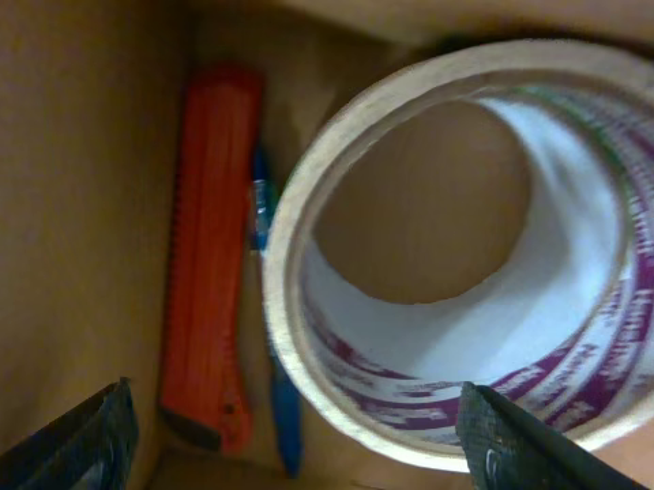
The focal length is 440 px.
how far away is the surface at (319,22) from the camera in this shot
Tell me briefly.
Roughly 13.6 centimetres.
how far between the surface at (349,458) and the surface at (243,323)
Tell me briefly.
The distance is about 8.0 centimetres.
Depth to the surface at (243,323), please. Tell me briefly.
17.2 centimetres from the camera.
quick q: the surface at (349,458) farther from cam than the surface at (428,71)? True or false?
True.
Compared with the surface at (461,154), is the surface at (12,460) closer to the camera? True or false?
True.
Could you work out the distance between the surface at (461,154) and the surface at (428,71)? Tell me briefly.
That's roughly 5.7 centimetres.
